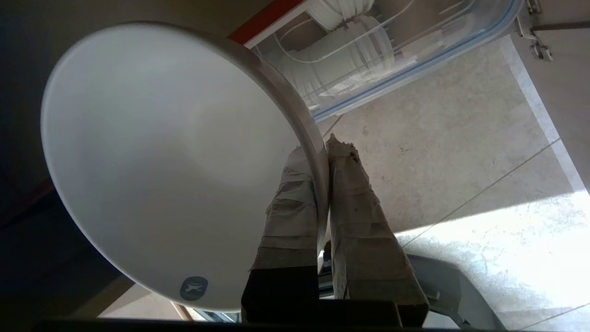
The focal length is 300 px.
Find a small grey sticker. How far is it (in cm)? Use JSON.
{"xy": [193, 287], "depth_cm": 14.2}
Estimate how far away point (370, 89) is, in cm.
36.4
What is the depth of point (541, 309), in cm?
68.2
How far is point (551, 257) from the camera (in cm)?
63.2
